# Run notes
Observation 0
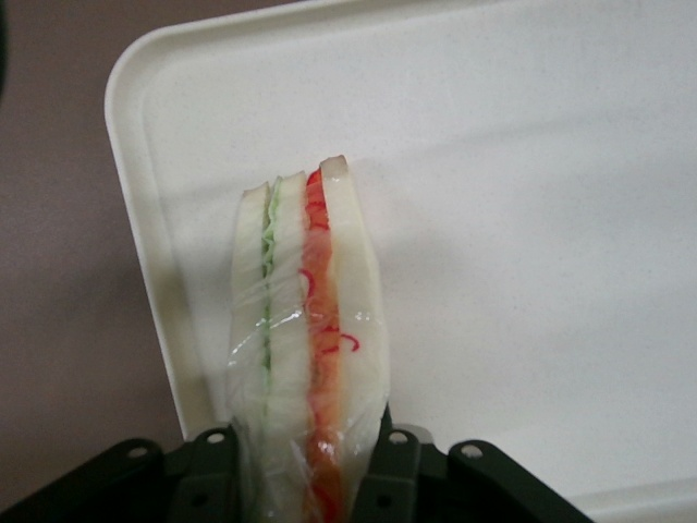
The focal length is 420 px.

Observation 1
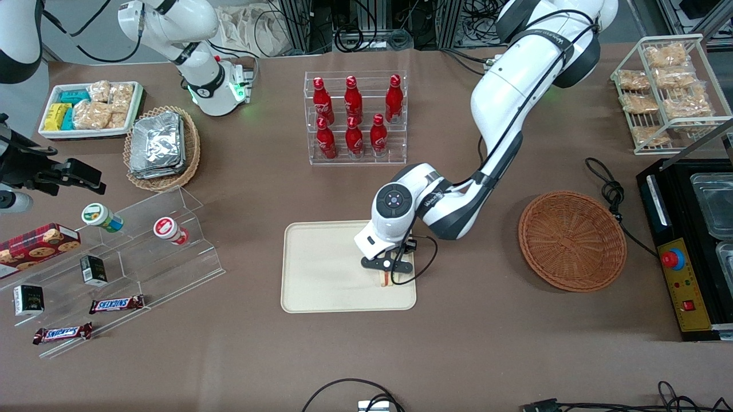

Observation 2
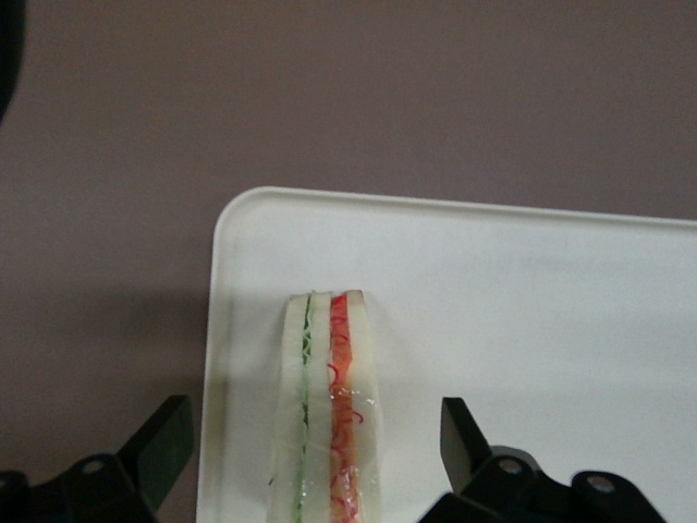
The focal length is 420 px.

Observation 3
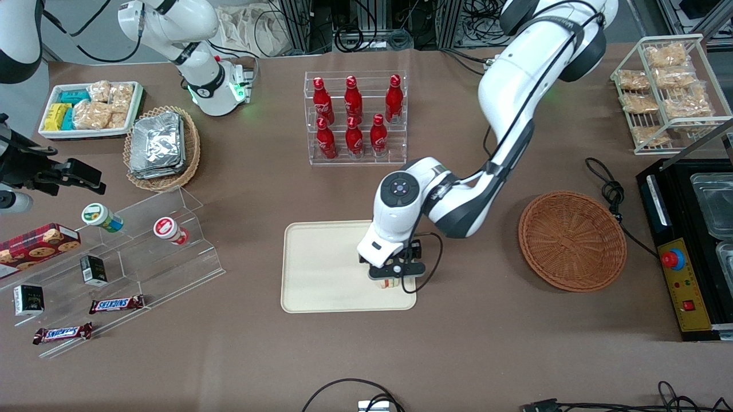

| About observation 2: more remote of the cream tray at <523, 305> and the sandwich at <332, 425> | The cream tray. |
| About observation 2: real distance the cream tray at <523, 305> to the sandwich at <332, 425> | 0.158 m. |
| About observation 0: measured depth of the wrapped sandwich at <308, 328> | 0.131 m. |
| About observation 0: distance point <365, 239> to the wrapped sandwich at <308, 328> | 0.039 m. |
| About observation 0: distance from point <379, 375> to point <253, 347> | 0.040 m. |
